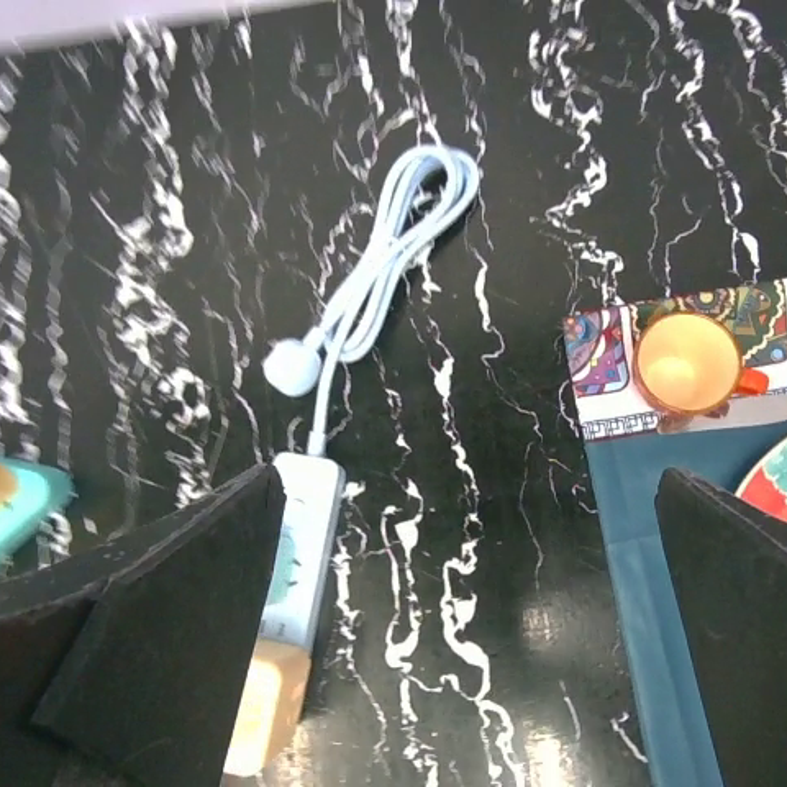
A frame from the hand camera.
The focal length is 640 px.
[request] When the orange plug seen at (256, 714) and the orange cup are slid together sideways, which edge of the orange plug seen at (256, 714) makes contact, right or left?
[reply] right
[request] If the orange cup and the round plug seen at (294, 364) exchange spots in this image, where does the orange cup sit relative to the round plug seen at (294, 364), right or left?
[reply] left
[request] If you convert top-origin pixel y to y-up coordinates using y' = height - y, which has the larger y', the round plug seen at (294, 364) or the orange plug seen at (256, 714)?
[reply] the round plug
